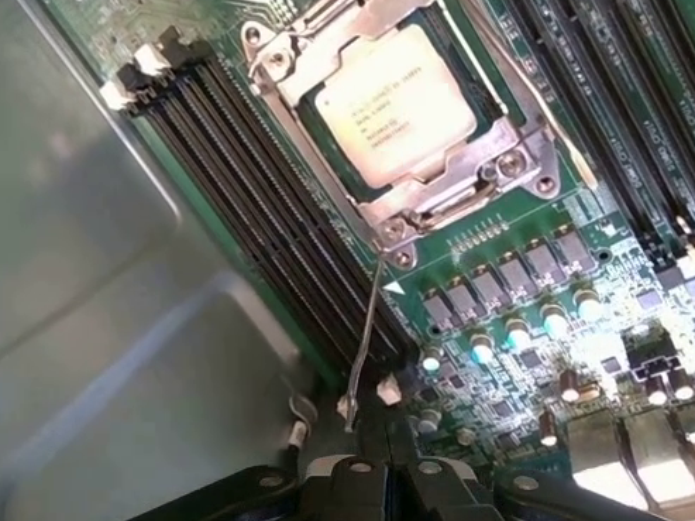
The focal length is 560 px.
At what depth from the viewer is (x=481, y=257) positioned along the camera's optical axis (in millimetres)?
200

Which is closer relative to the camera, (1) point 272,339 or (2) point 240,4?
(2) point 240,4

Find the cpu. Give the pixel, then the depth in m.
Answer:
[386, 108], 0.178 m

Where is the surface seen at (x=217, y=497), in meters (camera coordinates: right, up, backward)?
(-0.023, -0.042, -0.096)

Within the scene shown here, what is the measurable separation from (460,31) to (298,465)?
161mm

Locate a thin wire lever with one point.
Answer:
(364, 342)

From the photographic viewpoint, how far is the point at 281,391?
226 mm

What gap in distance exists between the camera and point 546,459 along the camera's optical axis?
0.741ft

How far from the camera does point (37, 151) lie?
6.91 inches

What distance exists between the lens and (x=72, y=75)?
204mm

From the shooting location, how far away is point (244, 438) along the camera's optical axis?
0.198 metres

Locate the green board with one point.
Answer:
(547, 244)

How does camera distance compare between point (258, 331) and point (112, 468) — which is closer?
point (112, 468)

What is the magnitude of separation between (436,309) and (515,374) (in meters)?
0.043

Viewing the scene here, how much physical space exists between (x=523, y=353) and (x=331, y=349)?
0.249ft

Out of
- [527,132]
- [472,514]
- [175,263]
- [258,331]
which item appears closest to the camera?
[472,514]

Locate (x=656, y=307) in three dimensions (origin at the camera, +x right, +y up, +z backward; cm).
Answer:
(10.6, -1.6, -19.1)

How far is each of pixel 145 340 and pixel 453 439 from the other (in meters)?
0.135

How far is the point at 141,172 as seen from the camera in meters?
0.211

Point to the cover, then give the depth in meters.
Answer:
(357, 13), 0.171 meters

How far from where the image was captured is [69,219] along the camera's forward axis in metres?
0.174
